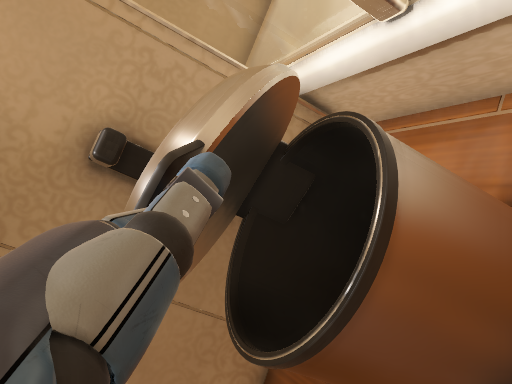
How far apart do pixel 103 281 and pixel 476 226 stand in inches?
9.35

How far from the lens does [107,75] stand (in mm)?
566

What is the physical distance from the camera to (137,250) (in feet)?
0.309

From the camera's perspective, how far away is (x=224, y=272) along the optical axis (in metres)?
0.628

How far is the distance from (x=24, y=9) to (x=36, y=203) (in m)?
0.220

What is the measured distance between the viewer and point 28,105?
53.1cm

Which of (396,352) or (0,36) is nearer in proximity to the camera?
(396,352)

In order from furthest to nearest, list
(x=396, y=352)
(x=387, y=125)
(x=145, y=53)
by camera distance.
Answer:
(x=387, y=125) > (x=145, y=53) > (x=396, y=352)

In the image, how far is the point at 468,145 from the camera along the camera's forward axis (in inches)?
19.69

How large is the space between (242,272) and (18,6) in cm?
40.9

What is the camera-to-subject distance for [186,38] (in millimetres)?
606

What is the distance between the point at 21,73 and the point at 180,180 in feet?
1.594

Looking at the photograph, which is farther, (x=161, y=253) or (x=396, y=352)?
(x=396, y=352)

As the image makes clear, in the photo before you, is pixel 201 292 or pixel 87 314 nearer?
pixel 87 314

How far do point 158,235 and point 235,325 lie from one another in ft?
0.754

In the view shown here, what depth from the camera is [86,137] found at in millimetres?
556

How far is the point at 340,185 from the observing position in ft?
1.252

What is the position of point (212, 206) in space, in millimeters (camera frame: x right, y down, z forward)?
(-12, 4, 131)

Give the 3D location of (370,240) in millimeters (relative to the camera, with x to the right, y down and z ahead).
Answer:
(56, 24, 228)

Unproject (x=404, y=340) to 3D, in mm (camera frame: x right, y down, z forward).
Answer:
(78, 78, 247)

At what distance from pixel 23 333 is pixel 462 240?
23.7 cm

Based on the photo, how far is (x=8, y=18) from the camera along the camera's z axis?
523 millimetres

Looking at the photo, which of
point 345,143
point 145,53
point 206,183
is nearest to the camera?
point 206,183
